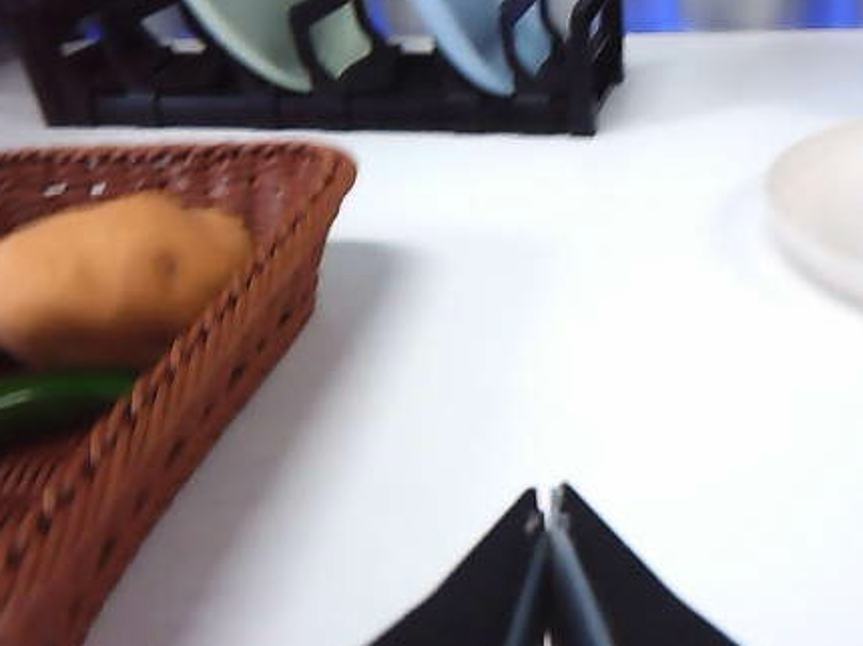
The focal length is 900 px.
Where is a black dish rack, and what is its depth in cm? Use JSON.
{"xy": [99, 69], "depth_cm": 66.2}
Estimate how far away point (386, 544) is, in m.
0.29
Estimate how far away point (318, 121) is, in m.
0.61
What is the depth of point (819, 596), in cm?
26.0
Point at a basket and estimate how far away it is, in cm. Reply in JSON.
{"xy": [9, 558], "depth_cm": 20.4}
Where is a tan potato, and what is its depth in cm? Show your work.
Location: (95, 283)
Edges: (111, 202), (115, 366)
Size in the image = sqrt((115 - 111)**2 + (366 - 202)**2) = 164 px
Physical size ~ 5.9 cm
Distance = focal length * physical size / size in the image = 900 * 5.9 / 164 = 32.4 cm
